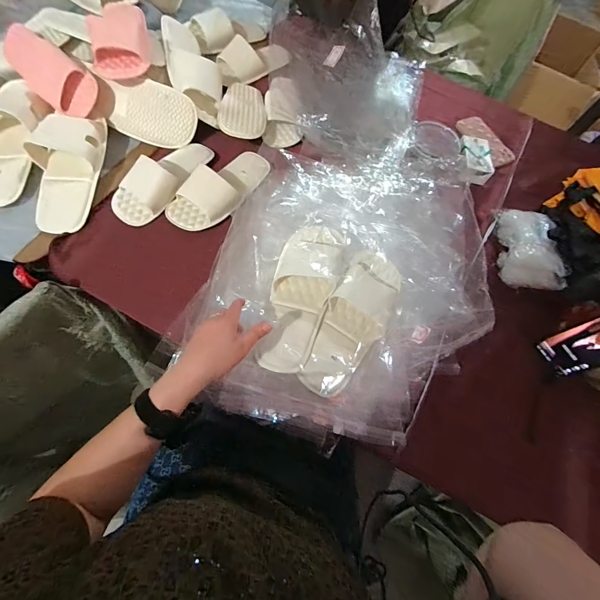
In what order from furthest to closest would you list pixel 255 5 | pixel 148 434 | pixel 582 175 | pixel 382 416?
pixel 255 5 > pixel 582 175 > pixel 382 416 > pixel 148 434

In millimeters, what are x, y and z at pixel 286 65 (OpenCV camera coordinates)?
(-37, -627, 831)

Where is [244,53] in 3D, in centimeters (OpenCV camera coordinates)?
(-13.8, -61.1, 76.9)

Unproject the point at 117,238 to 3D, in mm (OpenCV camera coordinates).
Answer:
(-346, -116, 589)

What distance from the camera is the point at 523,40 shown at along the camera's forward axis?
37.98 inches

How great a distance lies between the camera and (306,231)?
23.20 inches

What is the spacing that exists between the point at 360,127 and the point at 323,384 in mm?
664

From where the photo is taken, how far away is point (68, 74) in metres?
0.597

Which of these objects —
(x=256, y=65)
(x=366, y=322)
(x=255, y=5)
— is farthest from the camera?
(x=255, y=5)

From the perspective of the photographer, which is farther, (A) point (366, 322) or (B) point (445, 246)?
(B) point (445, 246)

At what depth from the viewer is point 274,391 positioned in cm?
49.7

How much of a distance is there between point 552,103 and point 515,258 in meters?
1.392

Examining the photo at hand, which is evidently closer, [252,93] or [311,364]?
[311,364]

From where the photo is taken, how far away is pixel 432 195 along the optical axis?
2.131 feet

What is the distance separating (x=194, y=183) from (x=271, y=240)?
0.679 ft

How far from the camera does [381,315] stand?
1.732 feet

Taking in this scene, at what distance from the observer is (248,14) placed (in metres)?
0.963

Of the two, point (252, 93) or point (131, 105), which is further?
point (252, 93)

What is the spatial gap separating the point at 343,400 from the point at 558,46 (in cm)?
213.5

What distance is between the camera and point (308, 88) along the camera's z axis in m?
0.839

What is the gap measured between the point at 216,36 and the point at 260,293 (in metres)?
0.740

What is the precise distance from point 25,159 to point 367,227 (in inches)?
26.69

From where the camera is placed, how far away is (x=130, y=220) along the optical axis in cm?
60.6
